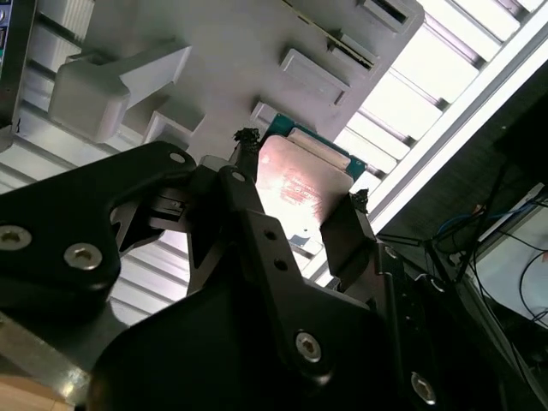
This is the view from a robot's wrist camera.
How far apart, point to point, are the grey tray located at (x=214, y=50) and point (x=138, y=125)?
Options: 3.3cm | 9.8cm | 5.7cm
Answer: 9.8cm
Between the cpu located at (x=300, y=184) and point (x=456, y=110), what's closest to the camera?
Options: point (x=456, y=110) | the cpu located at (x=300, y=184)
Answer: the cpu located at (x=300, y=184)
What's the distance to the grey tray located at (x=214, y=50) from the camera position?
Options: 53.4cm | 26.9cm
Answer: 26.9cm
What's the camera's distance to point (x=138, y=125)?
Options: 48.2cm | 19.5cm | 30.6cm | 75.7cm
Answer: 30.6cm
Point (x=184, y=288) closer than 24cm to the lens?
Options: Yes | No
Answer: No
